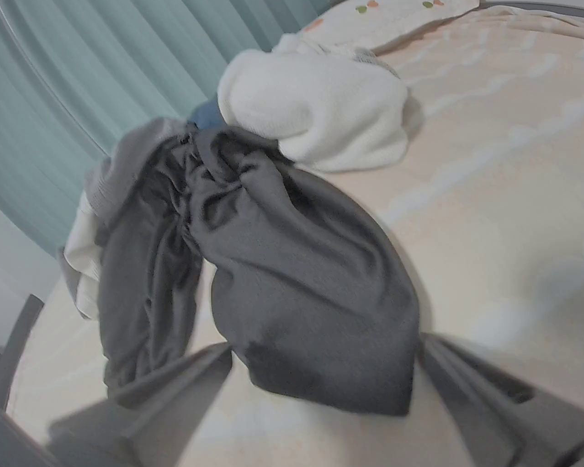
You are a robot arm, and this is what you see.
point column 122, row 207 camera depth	23.2 centimetres
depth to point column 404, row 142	15.4 centimetres
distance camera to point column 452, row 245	9.5 centimetres
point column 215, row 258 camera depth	16.2 centimetres
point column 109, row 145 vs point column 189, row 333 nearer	point column 189, row 333
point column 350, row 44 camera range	34.2 centimetres
